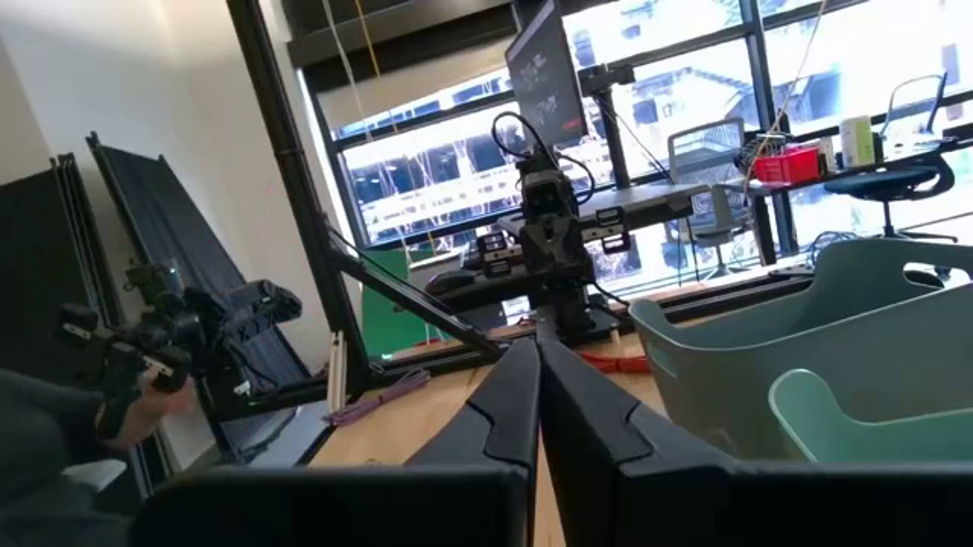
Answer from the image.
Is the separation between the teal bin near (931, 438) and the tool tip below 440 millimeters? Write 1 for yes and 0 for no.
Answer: 1
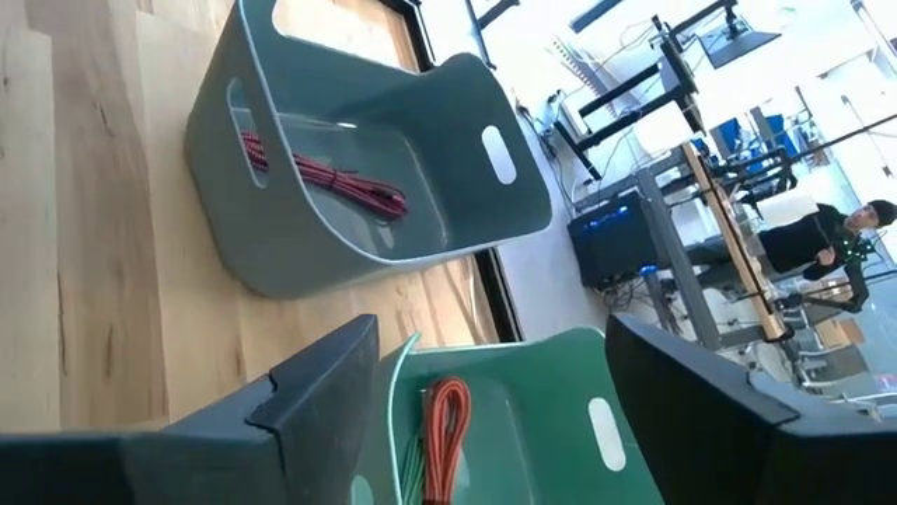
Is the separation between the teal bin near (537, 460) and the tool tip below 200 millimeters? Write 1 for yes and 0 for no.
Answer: 0
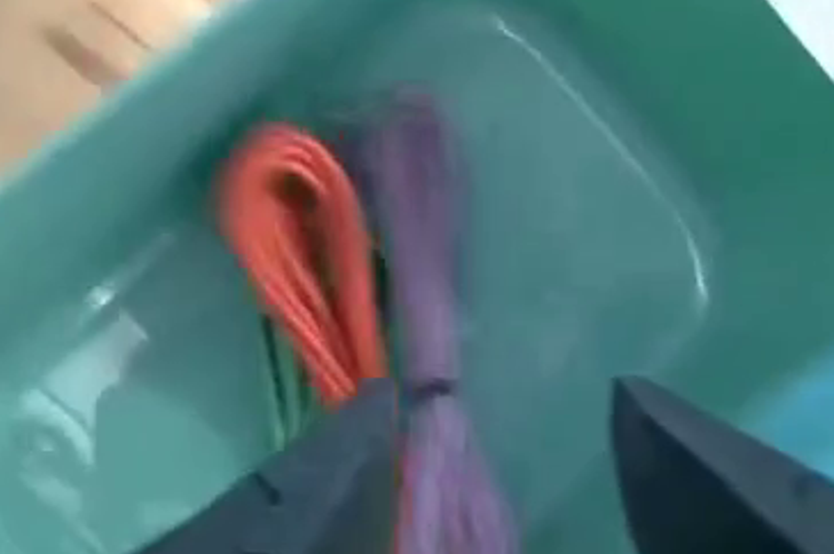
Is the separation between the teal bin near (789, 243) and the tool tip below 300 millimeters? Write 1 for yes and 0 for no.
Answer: 1
